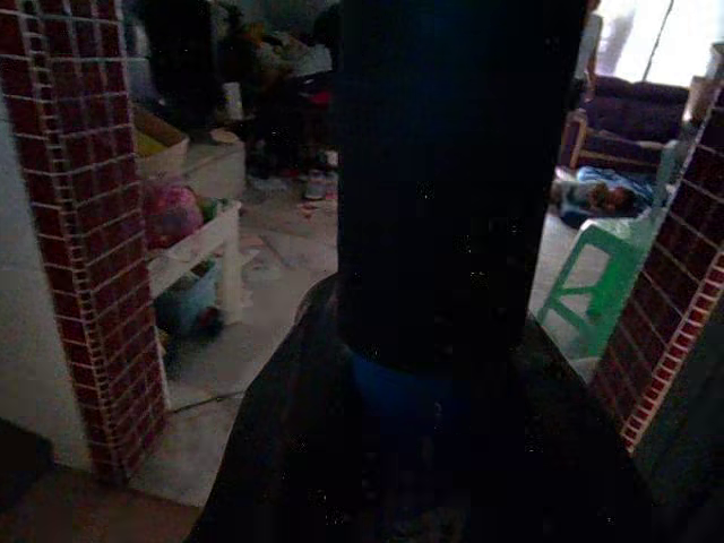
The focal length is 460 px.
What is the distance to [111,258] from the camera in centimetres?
77.8

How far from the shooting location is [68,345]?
78.7 cm

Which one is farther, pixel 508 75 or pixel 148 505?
pixel 148 505

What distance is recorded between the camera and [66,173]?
65.4 cm

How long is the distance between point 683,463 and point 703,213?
368 mm

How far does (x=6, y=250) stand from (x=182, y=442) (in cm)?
55.5

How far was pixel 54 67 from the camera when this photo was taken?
60.3 centimetres

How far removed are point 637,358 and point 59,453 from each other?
1.102m

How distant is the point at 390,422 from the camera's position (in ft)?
0.210

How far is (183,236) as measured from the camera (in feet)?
3.524

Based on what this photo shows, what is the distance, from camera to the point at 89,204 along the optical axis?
27.82 inches

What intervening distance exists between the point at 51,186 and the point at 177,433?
0.654 meters

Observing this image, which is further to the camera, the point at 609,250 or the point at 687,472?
the point at 609,250

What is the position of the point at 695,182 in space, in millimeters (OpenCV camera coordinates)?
(462, -118, 637)

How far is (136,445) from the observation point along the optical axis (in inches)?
37.28

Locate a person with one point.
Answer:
(605, 198)

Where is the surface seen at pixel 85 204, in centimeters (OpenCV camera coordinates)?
(-42.4, -9.7, 69.9)

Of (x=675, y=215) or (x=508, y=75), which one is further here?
(x=675, y=215)
